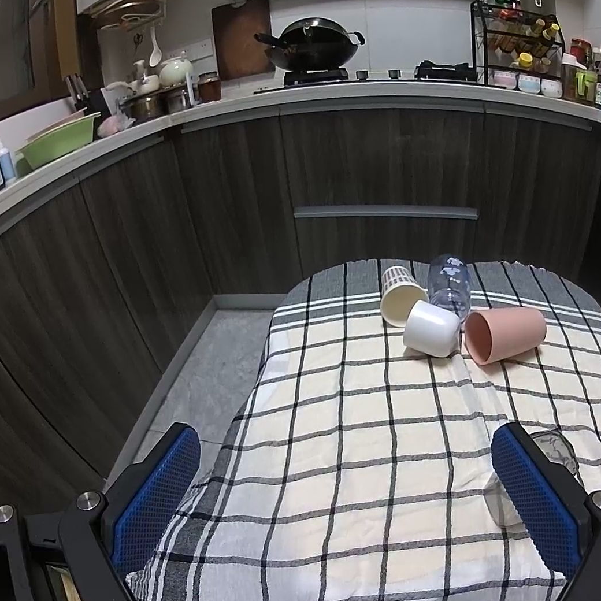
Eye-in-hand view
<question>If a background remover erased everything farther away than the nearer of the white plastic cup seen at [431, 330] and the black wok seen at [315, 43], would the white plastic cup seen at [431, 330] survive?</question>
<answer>yes</answer>
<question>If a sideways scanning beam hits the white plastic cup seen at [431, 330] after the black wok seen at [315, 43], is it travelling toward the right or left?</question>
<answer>right</answer>
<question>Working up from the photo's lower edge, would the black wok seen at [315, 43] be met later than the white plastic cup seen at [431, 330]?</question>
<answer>yes</answer>
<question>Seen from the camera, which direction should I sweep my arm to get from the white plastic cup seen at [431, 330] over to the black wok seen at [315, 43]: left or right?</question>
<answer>left</answer>
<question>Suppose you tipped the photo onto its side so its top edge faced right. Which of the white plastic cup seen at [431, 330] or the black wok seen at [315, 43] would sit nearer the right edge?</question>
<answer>the black wok</answer>
